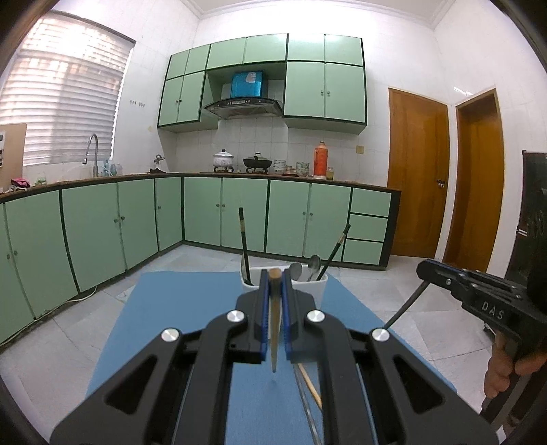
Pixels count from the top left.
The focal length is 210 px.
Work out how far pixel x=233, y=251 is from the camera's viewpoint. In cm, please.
207.0 cm
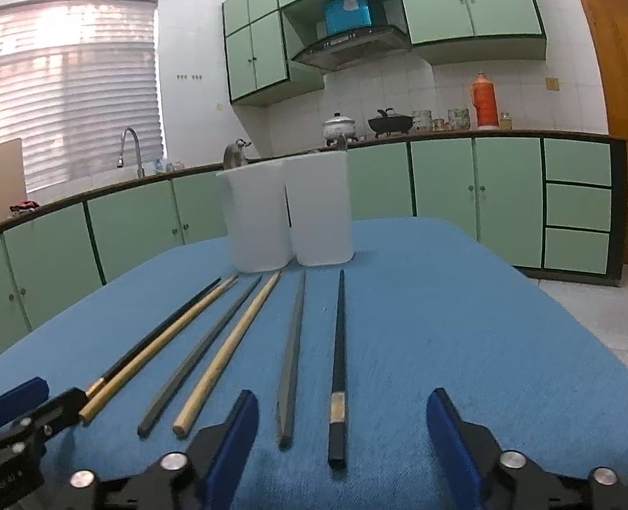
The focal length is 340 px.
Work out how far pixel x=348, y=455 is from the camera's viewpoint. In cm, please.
10.8 cm
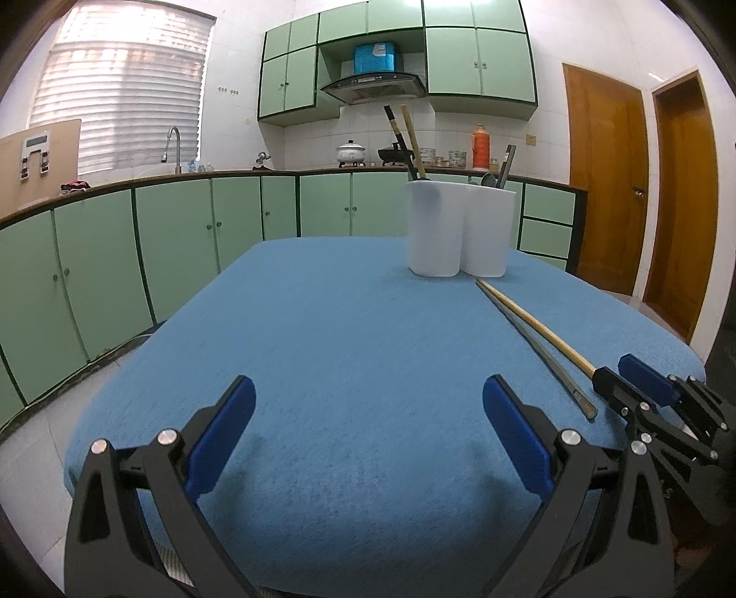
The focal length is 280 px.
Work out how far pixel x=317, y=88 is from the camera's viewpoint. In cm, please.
179.8 cm
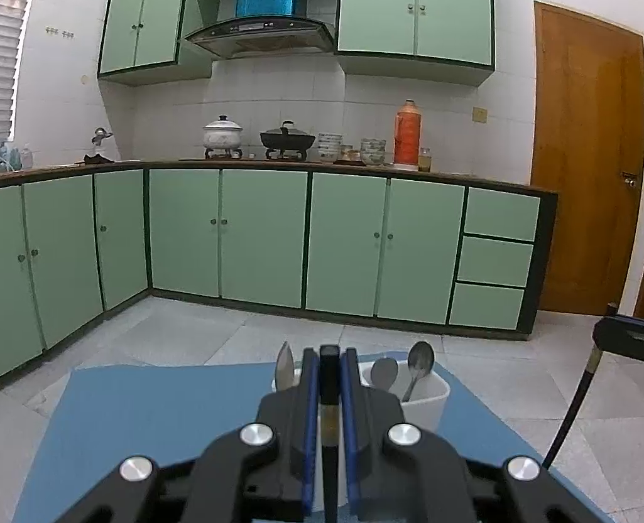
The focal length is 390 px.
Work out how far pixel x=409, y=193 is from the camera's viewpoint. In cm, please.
170.7 cm
